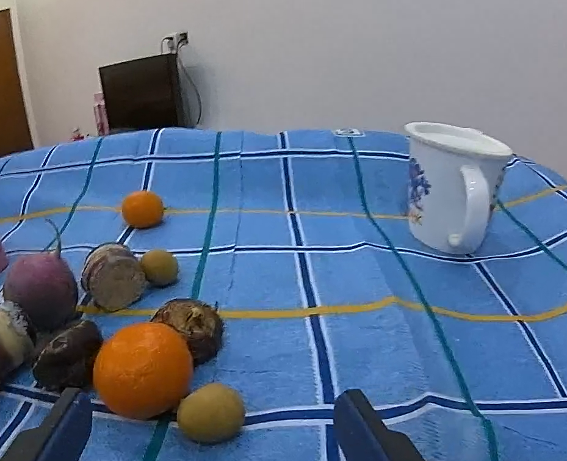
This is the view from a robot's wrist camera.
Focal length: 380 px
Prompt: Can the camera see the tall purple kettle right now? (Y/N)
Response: N

Prompt: How much distance separates the camera from the surface at (25, 131)? Answer in a sentence.
Response: That's 3.593 metres.

Prompt: Give the pixel coordinates of the round purple root.
Response: (41, 288)

Prompt: Find a cut tuber. Give the pixel, then the depth in m.
Response: (114, 277), 0.217 metres

Prompt: large orange visible? (Y/N)
Response: Y

Prompt: Where in the image do you see the white mug, and how far from the camera (in m)?
Response: (454, 190), 0.282 metres

